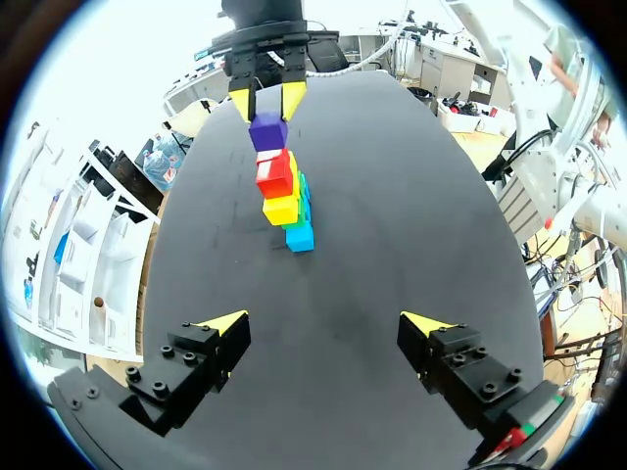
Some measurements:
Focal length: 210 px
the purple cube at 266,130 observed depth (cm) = 16.3
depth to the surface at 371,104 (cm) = 43.9
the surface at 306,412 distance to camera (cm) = 18.1
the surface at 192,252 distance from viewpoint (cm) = 30.9
